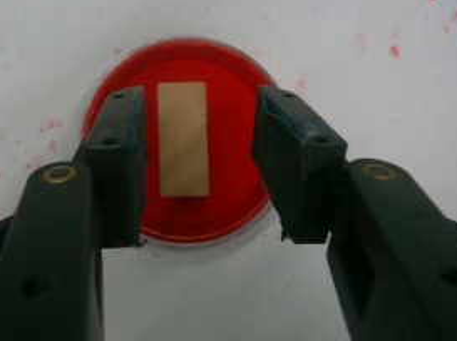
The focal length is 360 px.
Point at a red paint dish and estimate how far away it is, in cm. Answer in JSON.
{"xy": [184, 219], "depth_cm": 13.2}
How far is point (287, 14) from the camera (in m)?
0.153
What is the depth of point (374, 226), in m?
0.063
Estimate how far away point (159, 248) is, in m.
0.143
